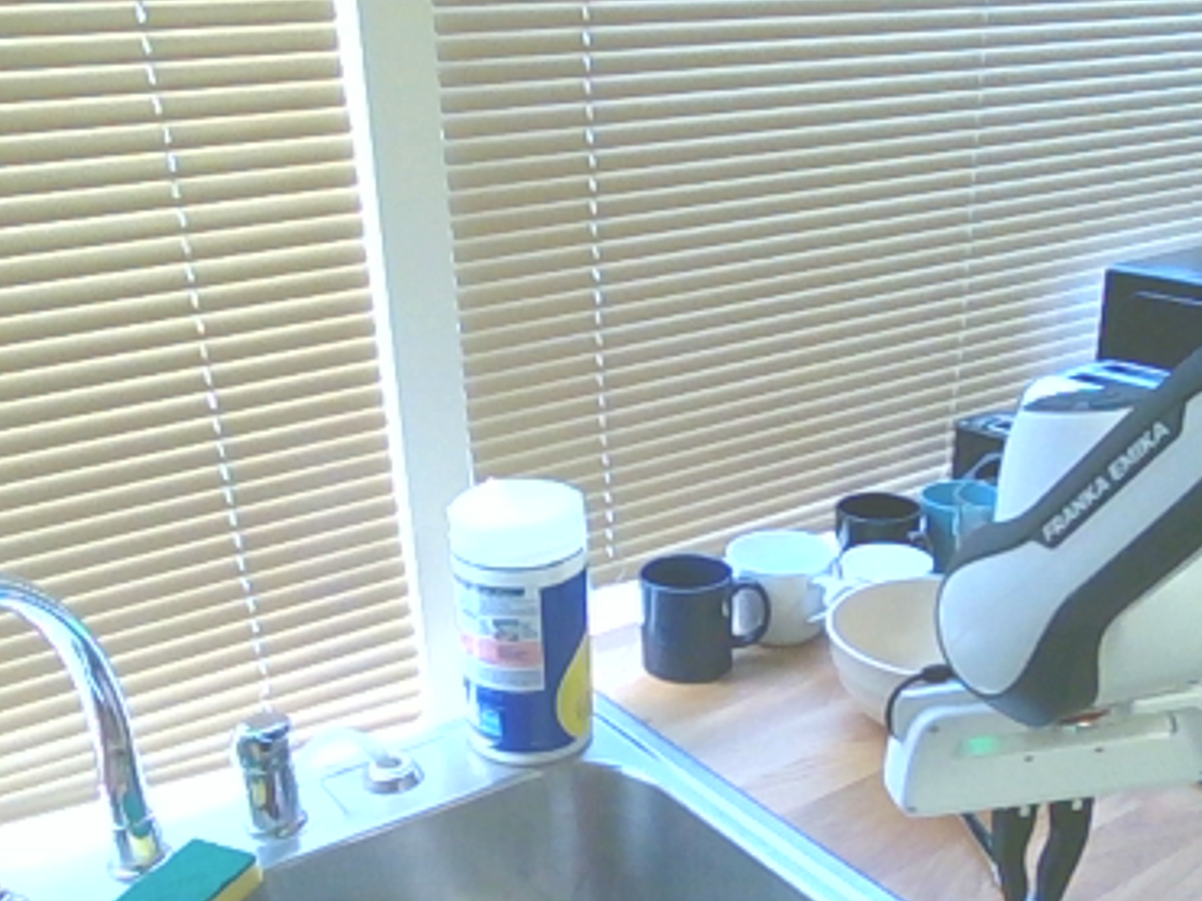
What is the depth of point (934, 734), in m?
0.755
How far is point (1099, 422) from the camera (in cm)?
66.4
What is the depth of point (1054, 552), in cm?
56.5
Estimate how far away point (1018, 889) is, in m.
0.817
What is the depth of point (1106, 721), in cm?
76.5
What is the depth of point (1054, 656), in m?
0.578
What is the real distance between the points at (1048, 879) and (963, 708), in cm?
15.3
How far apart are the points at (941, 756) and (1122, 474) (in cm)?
27.8
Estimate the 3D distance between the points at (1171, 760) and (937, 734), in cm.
15.1
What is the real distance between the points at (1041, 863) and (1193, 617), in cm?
28.2
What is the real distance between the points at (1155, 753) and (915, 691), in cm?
15.4
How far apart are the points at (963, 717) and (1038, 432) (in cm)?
17.5
